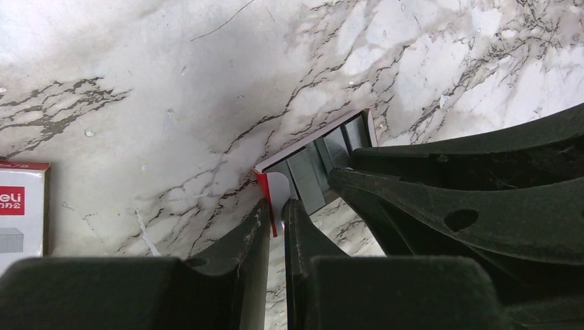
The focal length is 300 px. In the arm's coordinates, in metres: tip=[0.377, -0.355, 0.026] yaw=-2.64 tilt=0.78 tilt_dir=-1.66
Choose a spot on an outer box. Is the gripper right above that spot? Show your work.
Outer box: pixel (23, 175)
Going straight down, the gripper lands at: (272, 200)
Offset right in the image ≈ -0.095 m
Offset up in the image ≈ 0.029 m
Image right, in the arm's axes = (cos(yaw), sin(yaw)) = (cos(-2.64), sin(-2.64)) = (-0.877, -0.481)
Image up, in the arm's axes = (-sin(yaw), cos(yaw)) = (0.481, -0.877)
Move = offset right × image right + offset up × image up = -0.095 × (-0.877, -0.481) + 0.029 × (0.481, -0.877) = (0.097, 0.020) m
Target = tip + move = (0.377, -0.355) + (0.097, 0.020) = (0.474, -0.335) m
Length of the move = √(0.097² + 0.020²) = 0.099 m
Lined up (within 0.02 m)? 0.099 ≥ 0.02, so no
